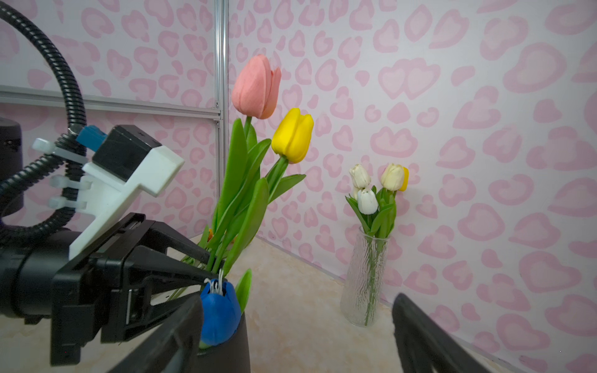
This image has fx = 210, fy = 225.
Determine whether the black vase at <224, 358> is within 21 cm of the end-effector fingertips. Write 1 for yes and 0 for no. 1
Need to align with the leaf at <258, 205>: what's my horizontal and vertical correction in cm? Answer in a sentence. Slide 2.8 cm left and 0.4 cm up.
